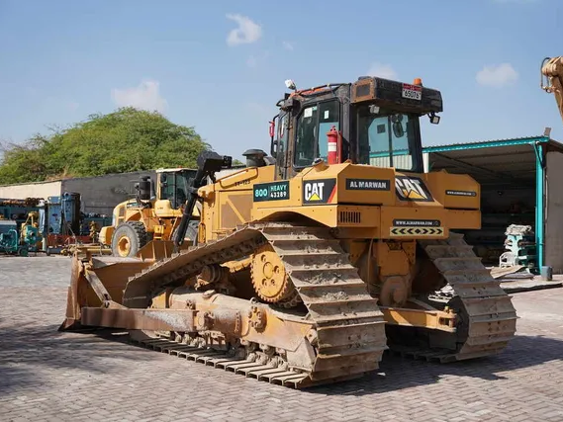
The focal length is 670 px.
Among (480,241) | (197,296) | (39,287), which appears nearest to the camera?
(197,296)

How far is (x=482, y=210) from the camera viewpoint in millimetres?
28886

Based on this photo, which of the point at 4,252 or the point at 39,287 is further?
the point at 4,252

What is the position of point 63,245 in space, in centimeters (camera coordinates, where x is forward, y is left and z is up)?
(3086, 1000, -159)

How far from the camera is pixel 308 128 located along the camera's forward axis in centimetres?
836

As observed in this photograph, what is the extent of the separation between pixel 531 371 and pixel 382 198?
2717 millimetres

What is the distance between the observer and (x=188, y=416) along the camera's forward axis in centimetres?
578

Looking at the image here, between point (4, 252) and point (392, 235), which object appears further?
point (4, 252)

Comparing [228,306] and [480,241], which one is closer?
[228,306]

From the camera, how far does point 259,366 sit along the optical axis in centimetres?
756

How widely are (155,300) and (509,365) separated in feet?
15.9

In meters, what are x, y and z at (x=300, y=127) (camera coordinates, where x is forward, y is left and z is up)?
(8.43, -0.24, 1.05)

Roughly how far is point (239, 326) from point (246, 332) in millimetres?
129

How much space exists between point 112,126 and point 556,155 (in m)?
41.9

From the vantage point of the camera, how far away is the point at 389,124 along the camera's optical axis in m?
8.41

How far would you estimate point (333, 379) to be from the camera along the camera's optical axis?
273 inches

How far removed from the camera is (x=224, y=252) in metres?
8.48

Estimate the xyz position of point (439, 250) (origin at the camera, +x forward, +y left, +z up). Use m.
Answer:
(8.24, -1.96, -0.49)

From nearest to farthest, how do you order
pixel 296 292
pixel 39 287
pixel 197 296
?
pixel 296 292 < pixel 197 296 < pixel 39 287

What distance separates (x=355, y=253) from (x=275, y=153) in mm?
1858

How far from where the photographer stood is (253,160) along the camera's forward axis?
10.0 meters

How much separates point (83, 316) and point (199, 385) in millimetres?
3348

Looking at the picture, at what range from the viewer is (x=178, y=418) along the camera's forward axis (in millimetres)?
5719
